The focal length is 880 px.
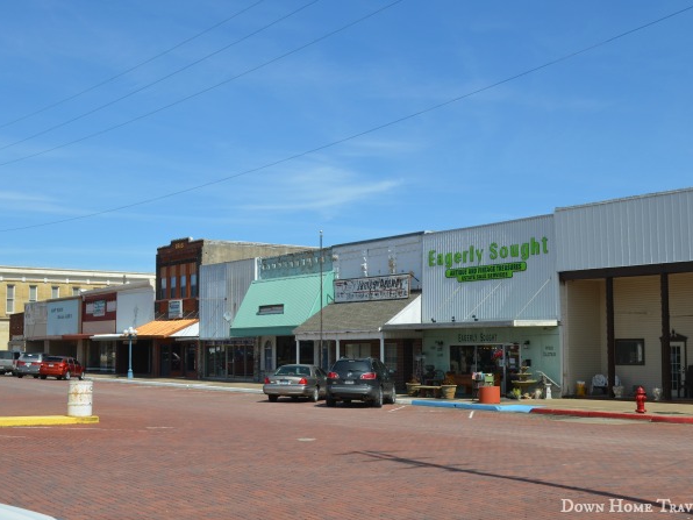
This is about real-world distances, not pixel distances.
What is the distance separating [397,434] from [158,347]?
41296 mm

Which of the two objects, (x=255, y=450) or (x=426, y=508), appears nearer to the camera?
(x=426, y=508)

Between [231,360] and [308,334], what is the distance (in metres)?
11.6

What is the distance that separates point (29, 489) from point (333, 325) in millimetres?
29043

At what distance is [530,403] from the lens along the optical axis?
99.1 ft

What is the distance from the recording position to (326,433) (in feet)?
63.8

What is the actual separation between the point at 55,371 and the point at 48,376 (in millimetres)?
2513

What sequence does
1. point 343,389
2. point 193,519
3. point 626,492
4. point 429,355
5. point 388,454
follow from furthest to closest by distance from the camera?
point 429,355, point 343,389, point 388,454, point 626,492, point 193,519

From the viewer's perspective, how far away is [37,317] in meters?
78.5

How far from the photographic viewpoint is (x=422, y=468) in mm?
13434

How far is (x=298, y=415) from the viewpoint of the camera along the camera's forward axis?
2514cm

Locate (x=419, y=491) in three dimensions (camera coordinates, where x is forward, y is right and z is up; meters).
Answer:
(11.14, 0.92, -2.93)

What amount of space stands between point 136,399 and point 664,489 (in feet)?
81.6

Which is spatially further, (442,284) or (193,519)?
(442,284)

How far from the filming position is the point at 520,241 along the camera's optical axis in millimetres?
34054

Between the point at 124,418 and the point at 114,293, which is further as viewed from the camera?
the point at 114,293

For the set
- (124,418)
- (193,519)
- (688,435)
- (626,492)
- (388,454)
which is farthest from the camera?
(124,418)

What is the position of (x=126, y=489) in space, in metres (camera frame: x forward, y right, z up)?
(11.19, -2.80, -2.91)

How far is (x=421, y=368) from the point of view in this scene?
1477 inches

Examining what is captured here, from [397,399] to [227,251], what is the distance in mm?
25912

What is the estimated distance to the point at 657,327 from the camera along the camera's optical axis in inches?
1295

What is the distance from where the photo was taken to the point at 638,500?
33.8 feet

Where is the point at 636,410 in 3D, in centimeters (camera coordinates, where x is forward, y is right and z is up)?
(2543, 837, -433)
